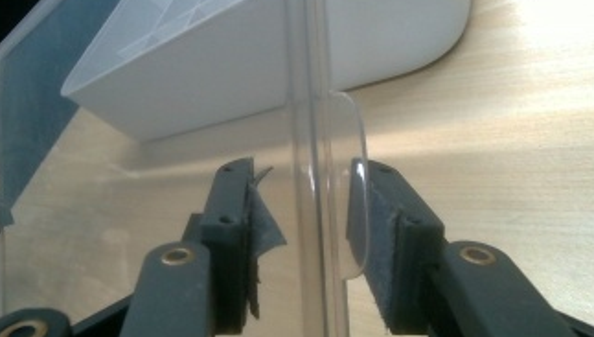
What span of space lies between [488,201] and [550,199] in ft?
0.065

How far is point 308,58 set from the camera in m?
0.087

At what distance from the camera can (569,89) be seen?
164 millimetres

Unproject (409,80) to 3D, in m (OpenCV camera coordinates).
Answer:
(0.058, -0.046, 0.213)

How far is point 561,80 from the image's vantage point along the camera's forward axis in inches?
6.60

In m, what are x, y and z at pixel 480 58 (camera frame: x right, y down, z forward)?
(0.087, -0.052, 0.195)

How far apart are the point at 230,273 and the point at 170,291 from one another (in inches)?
0.62

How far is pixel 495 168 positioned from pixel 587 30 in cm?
7.1

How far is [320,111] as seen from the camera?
8.6 cm

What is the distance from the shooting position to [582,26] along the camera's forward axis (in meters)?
0.175

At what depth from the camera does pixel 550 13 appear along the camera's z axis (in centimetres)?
18.7

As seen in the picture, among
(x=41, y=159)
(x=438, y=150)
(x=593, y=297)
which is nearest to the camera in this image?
(x=593, y=297)

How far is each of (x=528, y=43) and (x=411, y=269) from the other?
0.512ft

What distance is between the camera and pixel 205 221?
0.241 feet

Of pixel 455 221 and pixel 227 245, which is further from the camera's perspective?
pixel 455 221

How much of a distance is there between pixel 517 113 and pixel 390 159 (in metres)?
0.055

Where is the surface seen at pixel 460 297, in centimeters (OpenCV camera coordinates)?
(2.5, 2.0, 6.3)

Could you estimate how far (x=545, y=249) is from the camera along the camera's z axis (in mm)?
139

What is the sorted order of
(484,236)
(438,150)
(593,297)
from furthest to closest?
(438,150)
(484,236)
(593,297)

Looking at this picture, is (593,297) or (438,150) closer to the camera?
(593,297)

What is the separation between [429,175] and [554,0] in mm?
101

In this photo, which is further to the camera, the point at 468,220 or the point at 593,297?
the point at 468,220

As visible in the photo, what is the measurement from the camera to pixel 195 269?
6.5 cm
